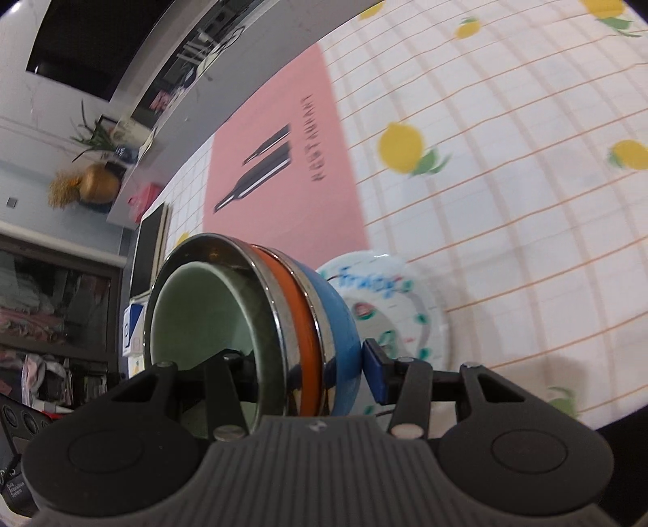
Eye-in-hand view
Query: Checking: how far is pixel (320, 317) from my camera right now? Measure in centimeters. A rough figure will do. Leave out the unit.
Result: 11
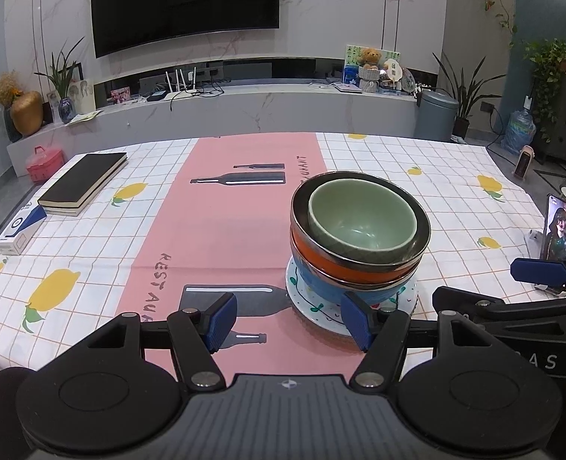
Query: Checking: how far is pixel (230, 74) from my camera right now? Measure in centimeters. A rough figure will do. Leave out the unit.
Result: 160
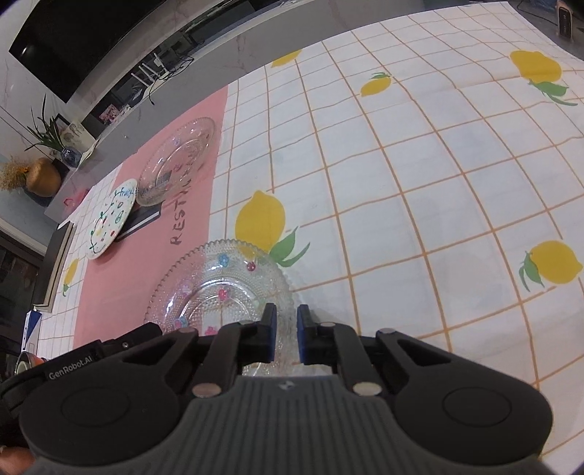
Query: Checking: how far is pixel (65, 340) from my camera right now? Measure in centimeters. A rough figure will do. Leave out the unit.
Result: 32
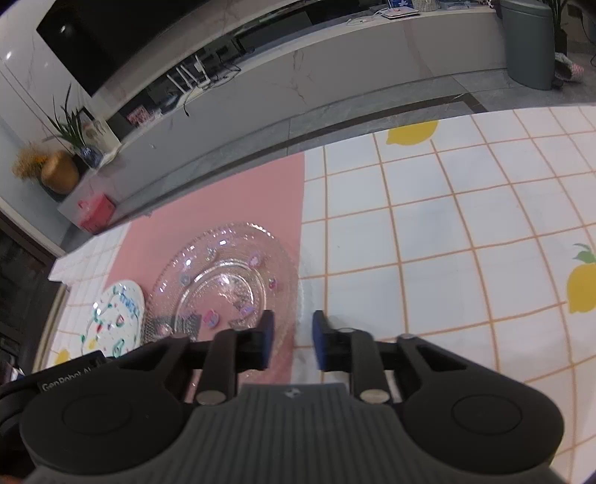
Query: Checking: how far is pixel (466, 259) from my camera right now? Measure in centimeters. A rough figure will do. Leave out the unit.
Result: 14
